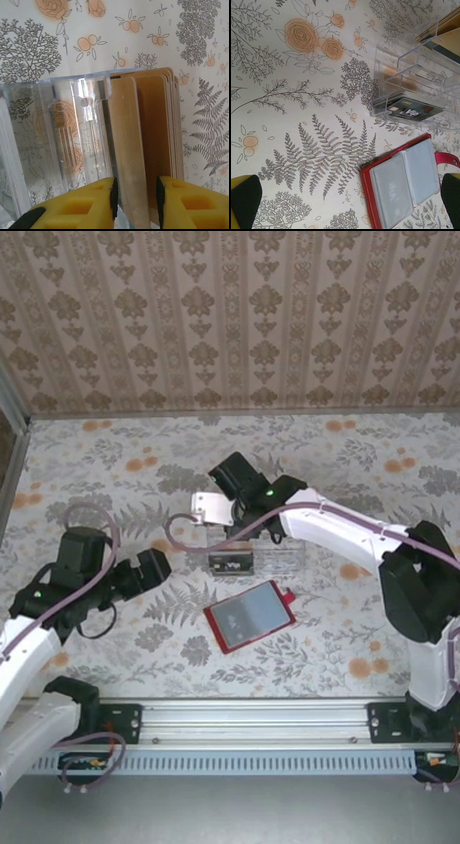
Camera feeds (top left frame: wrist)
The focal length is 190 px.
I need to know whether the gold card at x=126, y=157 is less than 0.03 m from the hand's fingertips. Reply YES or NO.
YES
